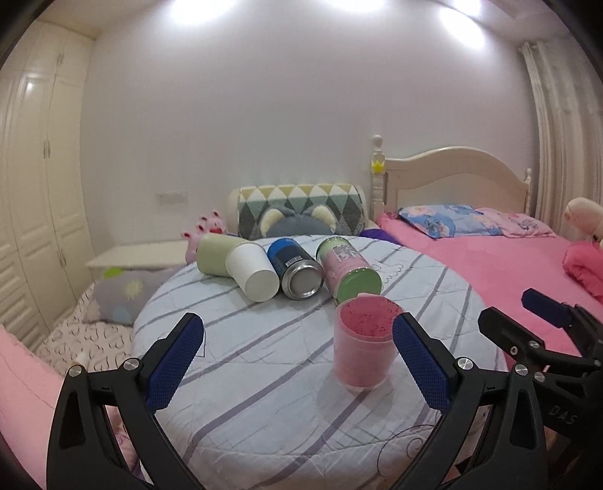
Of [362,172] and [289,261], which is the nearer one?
[289,261]

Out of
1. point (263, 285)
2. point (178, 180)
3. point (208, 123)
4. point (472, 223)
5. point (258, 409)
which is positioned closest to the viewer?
point (258, 409)

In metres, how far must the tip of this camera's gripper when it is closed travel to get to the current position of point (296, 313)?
0.174

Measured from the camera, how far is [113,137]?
1.139m

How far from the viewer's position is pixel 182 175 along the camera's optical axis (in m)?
1.283

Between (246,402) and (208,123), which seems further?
(208,123)

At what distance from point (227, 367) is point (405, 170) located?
1.424 metres

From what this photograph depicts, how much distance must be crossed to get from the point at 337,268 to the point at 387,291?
0.326 feet

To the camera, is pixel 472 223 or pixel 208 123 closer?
pixel 472 223

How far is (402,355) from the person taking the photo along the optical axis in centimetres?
9.3

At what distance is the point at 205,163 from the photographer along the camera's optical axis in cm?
126.6

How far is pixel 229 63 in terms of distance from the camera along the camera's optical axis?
40.86 inches

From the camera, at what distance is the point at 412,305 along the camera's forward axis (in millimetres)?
290

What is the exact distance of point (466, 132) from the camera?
1.195 metres

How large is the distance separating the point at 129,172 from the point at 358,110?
155.9 cm

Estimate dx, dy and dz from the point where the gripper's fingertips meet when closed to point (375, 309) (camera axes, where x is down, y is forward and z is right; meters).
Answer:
(0.024, 0.079, 0.077)

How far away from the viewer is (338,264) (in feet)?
1.007

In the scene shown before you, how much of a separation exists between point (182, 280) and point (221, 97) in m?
1.228

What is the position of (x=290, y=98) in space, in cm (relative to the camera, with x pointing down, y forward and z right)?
(-85.8, 114.4, -3.3)

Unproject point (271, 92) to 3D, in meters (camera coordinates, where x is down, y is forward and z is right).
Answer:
(-0.900, 1.127, -0.143)

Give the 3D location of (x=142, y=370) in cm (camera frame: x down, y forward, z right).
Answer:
(4.4, 6.1, -5.5)

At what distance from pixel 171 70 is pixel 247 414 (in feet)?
5.683

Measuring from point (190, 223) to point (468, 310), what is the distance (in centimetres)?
149.0

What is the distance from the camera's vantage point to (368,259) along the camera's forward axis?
1.479 ft

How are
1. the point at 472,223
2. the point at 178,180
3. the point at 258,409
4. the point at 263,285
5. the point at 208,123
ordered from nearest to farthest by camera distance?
the point at 258,409 < the point at 263,285 < the point at 472,223 < the point at 208,123 < the point at 178,180

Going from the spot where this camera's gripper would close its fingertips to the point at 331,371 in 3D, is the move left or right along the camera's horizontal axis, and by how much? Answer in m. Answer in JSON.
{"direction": "right", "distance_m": 0.035}

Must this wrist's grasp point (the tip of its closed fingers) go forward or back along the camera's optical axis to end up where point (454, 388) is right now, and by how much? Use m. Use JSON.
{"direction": "back", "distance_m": 0.077}
